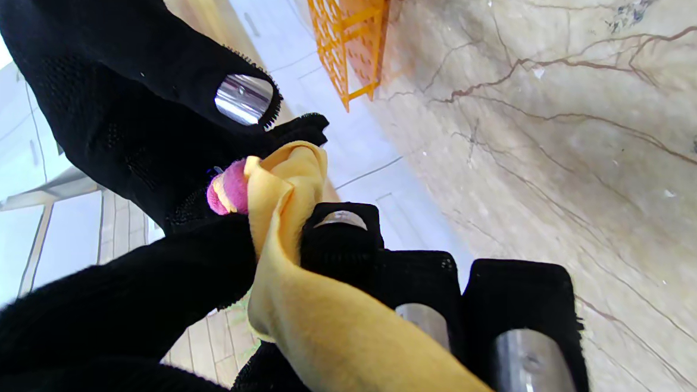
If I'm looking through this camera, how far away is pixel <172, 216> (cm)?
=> Roughly 14.0 cm from the viewpoint.
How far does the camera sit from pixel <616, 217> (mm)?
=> Approximately 171 mm.
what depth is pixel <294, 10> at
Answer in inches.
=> 31.3 in or so.
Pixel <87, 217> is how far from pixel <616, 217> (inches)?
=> Around 31.2 in, point to point.
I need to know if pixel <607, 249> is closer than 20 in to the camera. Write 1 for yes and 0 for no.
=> 1
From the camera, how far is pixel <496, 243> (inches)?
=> The depth is 13.2 in.
